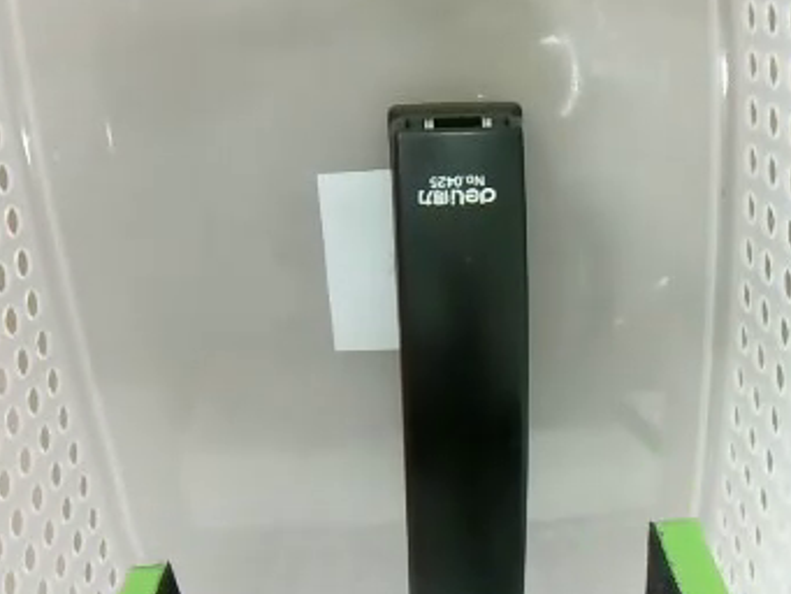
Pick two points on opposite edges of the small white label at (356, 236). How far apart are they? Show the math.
True size ≈ 4.9 cm
Edges: (353, 173), (364, 352)
Apparent size = √((364 - 353)² + (352 - 173)²) = 179 px
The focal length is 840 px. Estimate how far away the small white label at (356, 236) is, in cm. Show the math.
Distance from the camera = focal length × true size / apparent size = 840 × 4.9 / 179 = 23.0 cm
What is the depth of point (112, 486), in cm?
25.5
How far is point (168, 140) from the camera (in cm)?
21.3
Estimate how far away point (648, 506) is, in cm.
24.4
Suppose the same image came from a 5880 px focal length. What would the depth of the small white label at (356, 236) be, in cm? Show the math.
Distance from the camera = focal length × true size / apparent size = 5880 × 4.9 / 179 = 161.0 cm
